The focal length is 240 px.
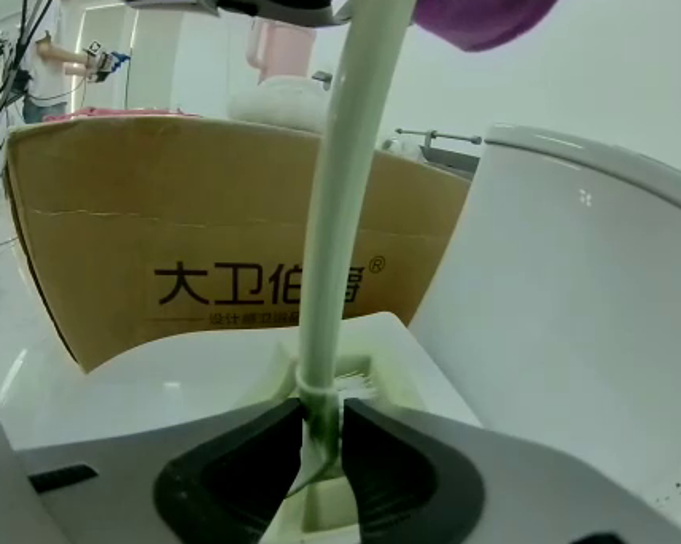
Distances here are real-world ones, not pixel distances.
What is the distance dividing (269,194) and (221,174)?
6.9 centimetres

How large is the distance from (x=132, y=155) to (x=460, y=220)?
0.430 metres

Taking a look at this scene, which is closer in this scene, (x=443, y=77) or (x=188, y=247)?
(x=188, y=247)

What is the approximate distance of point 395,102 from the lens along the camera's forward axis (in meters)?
0.777

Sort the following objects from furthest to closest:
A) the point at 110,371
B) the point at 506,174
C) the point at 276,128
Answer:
1. the point at 276,128
2. the point at 506,174
3. the point at 110,371

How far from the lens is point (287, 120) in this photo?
292mm

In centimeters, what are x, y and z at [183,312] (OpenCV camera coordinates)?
(-25.5, 6.5, 34.0)

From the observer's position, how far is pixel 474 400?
0.258 m

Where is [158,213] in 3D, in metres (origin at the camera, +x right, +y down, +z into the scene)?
(-0.240, -0.080, 0.264)

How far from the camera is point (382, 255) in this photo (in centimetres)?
44.1

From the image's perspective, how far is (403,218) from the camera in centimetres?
41.8

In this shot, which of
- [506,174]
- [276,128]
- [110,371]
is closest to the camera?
[110,371]

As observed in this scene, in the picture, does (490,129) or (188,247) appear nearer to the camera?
(490,129)

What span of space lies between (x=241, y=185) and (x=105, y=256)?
0.223 m

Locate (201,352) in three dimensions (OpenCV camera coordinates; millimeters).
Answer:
(-155, 90, 234)

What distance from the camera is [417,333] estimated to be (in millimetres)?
371

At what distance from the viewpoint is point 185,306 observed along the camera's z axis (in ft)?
1.104

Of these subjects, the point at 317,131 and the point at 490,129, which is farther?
the point at 317,131

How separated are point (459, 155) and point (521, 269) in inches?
17.05

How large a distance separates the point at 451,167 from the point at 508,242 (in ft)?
1.297

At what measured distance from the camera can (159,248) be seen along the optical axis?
0.284 metres

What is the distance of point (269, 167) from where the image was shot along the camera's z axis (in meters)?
0.296

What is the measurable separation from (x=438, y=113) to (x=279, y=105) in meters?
0.527
